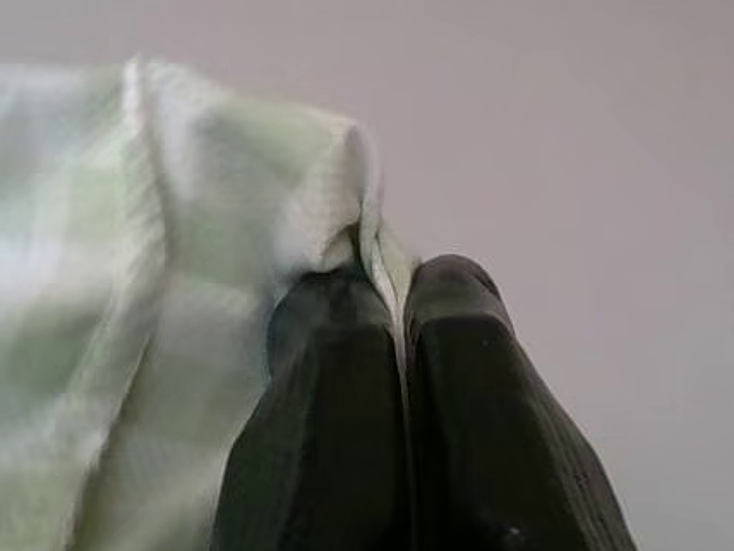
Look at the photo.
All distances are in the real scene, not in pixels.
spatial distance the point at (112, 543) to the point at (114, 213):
4.1cm
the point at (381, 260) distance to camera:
8.6cm
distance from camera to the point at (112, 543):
7.2cm
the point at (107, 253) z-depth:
8.8cm
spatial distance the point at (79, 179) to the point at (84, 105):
1.0cm
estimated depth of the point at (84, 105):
9.1cm
